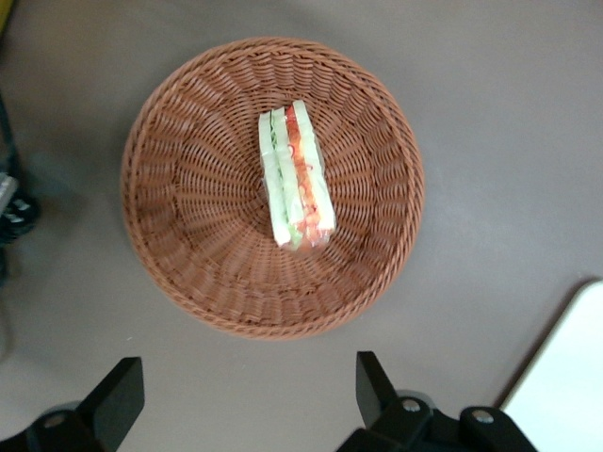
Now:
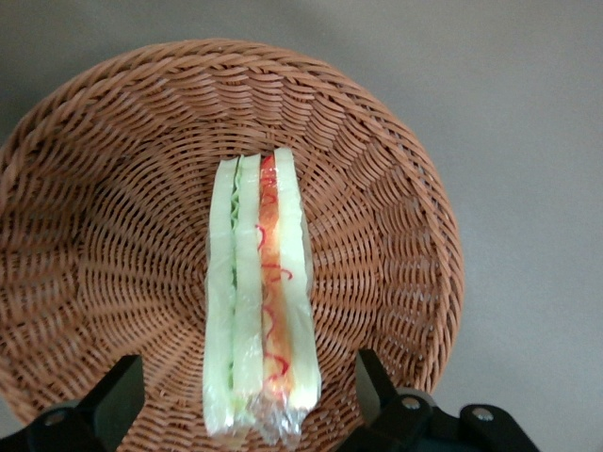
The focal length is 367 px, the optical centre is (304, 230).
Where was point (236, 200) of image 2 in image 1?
[273, 134]
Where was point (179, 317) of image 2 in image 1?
[244, 223]
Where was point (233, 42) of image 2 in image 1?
[260, 38]
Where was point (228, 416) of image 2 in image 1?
[288, 235]
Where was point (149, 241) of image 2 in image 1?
[220, 175]
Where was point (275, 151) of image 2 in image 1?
[293, 103]
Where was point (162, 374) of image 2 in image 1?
[237, 264]
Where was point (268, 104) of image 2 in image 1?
[284, 74]
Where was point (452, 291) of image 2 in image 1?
[416, 175]
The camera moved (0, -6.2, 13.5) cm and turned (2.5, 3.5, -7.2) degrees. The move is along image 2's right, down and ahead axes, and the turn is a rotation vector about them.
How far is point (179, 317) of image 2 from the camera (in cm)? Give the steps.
Same point in image 1: (244, 223)
Lens distortion: small
Corrected for the turn = (244, 223) rotated by (-2.5, -3.5, 7.2) degrees = (221, 230)
Shift in y = 230 - 317 = -87 px
Pixels from centre = 230 - 230 = 0 px
Depth = (focal length * move down - pixels from centre * move ahead) / shift = (367 * (-6.2) - 0 * 13.5) / (-87) = (-2275.4 - 0) / (-87) = -2275.4 / (-87) = 26.2 cm
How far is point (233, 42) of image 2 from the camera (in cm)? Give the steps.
Same point in image 1: (260, 38)
Lens distortion: small
Corrected for the turn = (260, 38) rotated by (-2.5, -3.5, 7.2) degrees = (262, 51)
Shift in x = 262 - 233 = 29 px
Pixels from centre = 262 - 304 = -42 px
Depth = (focal length * move right - pixels from centre * move ahead) / shift = (367 * 0 - (-42) * 13.5) / 29 = (0 - (-567)) / 29 = 567 / 29 = 19.6 cm
